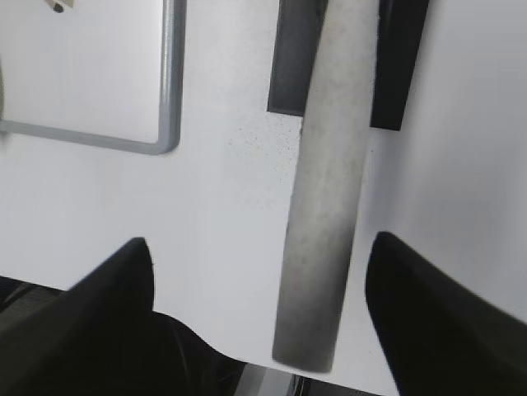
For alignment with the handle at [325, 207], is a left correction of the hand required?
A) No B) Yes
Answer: A
